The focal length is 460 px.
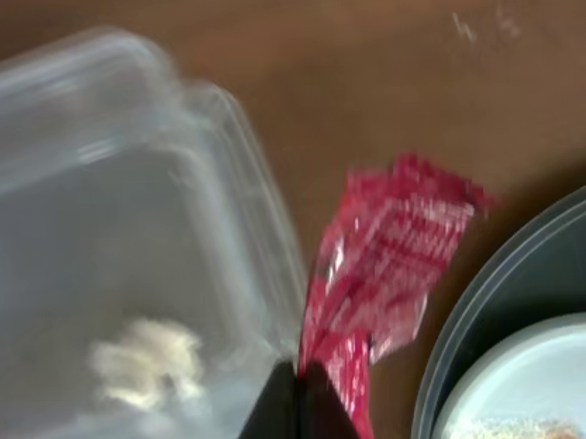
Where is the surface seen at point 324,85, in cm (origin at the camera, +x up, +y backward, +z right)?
(8.5, -29.0, 2.0)

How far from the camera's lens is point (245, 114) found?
0.294 meters

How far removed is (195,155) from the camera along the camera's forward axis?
29.5 centimetres

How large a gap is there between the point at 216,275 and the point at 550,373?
20.7 centimetres

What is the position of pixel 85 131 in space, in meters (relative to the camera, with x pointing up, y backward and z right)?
(0.058, -0.302, -0.136)

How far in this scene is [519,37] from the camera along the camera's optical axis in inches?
10.94

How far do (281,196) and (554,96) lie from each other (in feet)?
0.586

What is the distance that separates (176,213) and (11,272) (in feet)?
0.389

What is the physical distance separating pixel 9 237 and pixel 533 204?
1.103ft

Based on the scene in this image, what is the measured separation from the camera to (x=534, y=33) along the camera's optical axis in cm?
27.7

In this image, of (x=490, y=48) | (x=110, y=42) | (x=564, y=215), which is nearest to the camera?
(x=564, y=215)

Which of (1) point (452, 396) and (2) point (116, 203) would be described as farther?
(2) point (116, 203)

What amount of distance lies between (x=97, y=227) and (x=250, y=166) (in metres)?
0.107

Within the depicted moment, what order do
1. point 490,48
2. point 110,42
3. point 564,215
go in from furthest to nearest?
point 110,42 → point 490,48 → point 564,215

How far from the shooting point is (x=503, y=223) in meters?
0.274

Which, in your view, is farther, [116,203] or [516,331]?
[116,203]

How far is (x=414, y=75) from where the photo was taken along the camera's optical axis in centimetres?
28.4

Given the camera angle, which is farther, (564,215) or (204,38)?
(204,38)

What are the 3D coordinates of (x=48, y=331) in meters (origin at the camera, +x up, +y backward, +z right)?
(-0.073, -0.300, -0.159)

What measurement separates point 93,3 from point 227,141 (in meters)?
0.133

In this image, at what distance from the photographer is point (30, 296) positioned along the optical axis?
11.92 inches

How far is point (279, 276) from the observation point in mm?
286

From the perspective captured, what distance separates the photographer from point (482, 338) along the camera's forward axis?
0.268 metres
